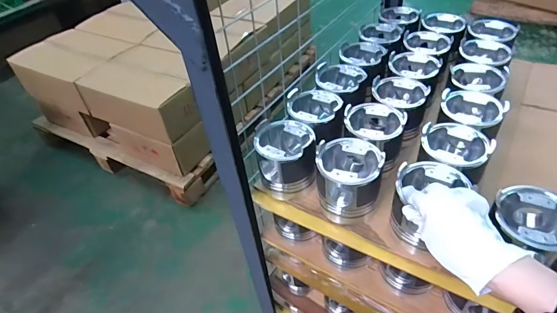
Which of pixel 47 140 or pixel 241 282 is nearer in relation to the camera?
pixel 241 282

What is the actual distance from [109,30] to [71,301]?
1.21 meters

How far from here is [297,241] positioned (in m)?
0.70

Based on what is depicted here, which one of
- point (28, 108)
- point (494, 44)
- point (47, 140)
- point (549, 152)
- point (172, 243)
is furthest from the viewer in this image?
point (28, 108)

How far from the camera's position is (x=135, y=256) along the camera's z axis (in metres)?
1.35

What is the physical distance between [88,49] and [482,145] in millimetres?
1765

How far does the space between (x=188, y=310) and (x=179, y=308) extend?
3.7 centimetres

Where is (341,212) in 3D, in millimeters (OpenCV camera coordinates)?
(100, 89, 579)

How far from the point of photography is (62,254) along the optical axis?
1.37 meters

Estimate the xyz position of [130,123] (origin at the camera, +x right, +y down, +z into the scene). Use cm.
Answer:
(-56.3, -12.5, 139.4)

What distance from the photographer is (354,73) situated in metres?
0.72

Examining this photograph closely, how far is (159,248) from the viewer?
4.485 feet

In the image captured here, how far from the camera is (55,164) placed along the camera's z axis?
1635 millimetres

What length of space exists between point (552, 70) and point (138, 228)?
140.5 centimetres

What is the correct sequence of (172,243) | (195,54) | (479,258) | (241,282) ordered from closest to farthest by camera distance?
(479,258), (195,54), (241,282), (172,243)

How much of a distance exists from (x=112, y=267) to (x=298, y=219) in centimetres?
99.9

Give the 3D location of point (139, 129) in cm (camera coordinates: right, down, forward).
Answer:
(-52.7, -10.2, 138.8)

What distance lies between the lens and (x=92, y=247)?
138.8 cm

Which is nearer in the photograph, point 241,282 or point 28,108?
point 241,282

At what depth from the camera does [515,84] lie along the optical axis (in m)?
0.81

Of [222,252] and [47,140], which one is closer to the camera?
[222,252]

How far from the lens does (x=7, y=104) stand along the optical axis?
7.274ft

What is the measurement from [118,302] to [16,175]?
742 millimetres
